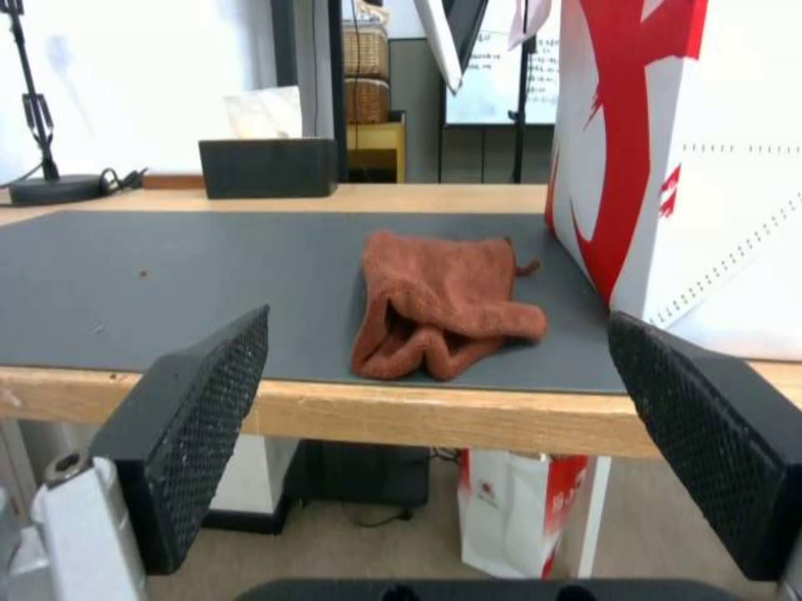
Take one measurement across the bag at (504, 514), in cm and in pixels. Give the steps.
True size: about 26.2 cm
Edge pixels: (460, 512), (566, 518)
Size in pixels = sqrt((566 - 460)^2 + (518 - 512)^2) = 106 px
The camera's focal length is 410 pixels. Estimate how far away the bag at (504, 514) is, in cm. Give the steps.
Distance from the camera = focal length * true size / size in pixels = 410 * 26.2 / 106 = 101.3 cm
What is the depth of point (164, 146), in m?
0.895
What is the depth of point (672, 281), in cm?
24.7
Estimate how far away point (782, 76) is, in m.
0.217
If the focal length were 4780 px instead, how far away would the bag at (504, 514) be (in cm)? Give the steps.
Distance from the camera = focal length * true size / size in pixels = 4780 * 26.2 / 106 = 1181.5 cm
